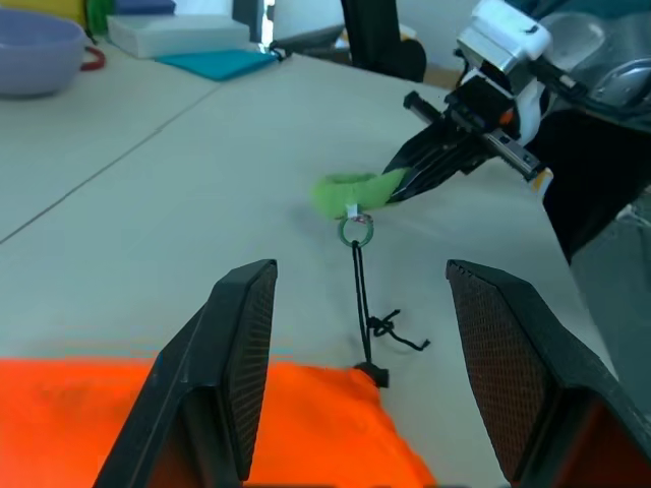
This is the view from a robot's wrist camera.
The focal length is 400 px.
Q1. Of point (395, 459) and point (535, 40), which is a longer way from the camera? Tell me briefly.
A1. Farther: point (535, 40)

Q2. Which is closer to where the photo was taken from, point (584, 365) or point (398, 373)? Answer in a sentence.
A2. It looks like point (584, 365) is nearer.

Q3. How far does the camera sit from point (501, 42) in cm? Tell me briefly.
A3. 22.8 centimetres.

